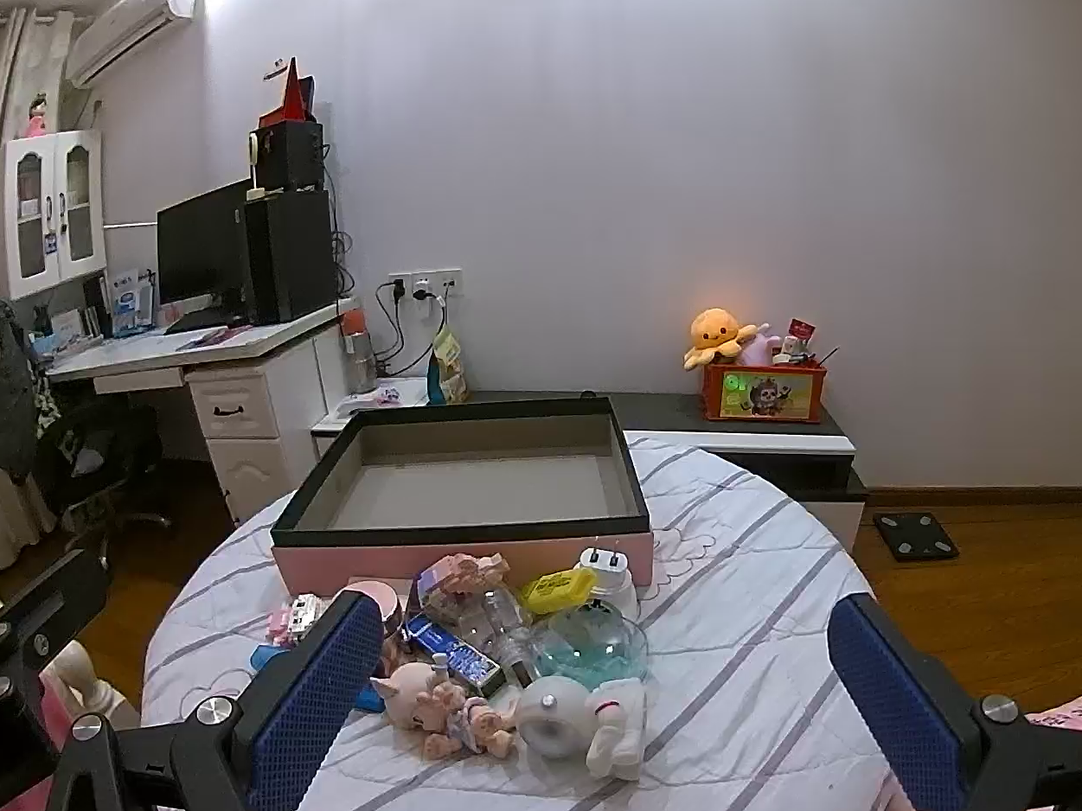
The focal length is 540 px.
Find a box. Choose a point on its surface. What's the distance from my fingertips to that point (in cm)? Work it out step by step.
Where the fingertips would meet: pixel (605, 594), depth ~ 12.9 cm
Box: pixel (787, 394), depth ~ 137.2 cm
Ahead = object depth - fingertip depth = 137.2 - 12.9 = 124.3 cm
Right of the fingertips ~ 49.9 cm
Down from the fingertips ~ -17.8 cm
Total distance = sqrt(ahead**2 + right**2 + down**2) = sqrt(124.3**2 + 49.9**2 + (-17.8)**2) = 135.1 cm
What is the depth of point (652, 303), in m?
1.514
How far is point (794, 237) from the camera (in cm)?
139.5
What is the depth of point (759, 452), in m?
1.274
